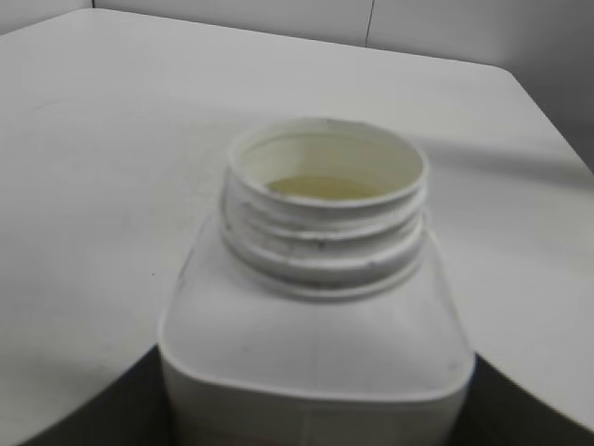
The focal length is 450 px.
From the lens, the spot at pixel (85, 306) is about 18.8 cm away.
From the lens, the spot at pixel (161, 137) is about 30.0 cm away.
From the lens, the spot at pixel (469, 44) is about 51.0 cm away.
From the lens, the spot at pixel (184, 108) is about 33.7 cm away.
